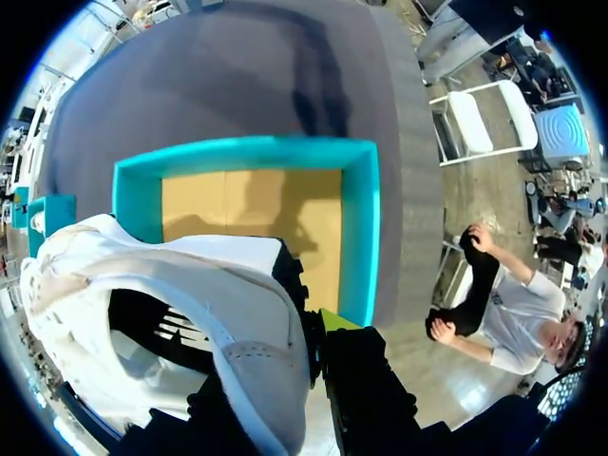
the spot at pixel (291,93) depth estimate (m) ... 0.329
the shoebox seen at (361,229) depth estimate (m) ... 0.263
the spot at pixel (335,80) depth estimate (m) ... 0.331
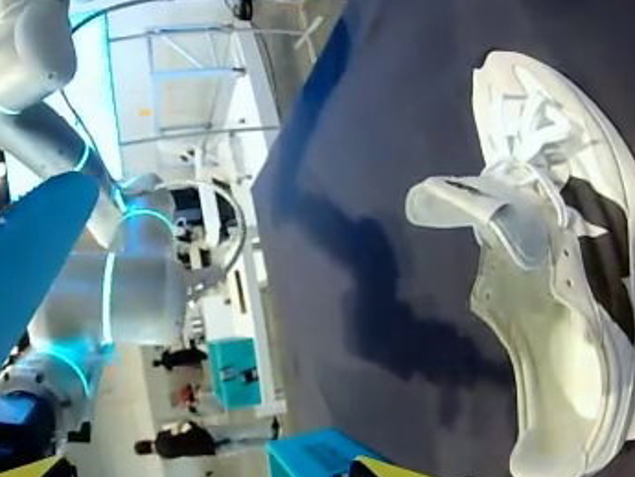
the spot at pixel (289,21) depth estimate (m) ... 2.455
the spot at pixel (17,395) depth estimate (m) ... 0.238
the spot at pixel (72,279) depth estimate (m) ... 0.354
